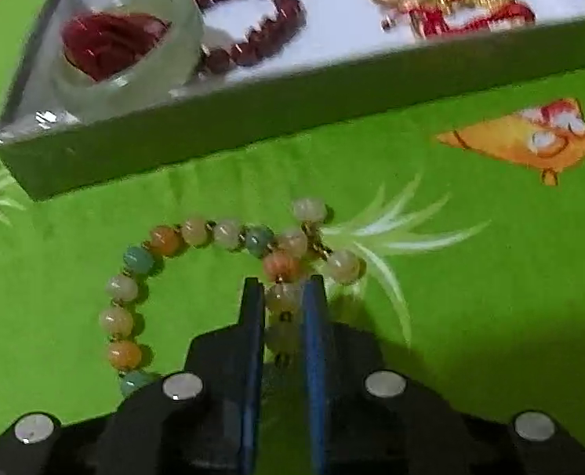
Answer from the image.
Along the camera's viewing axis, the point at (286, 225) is 15.9 centimeters out.
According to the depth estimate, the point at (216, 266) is 15.3 centimeters from the camera.
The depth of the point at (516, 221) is 15.1 centimeters.
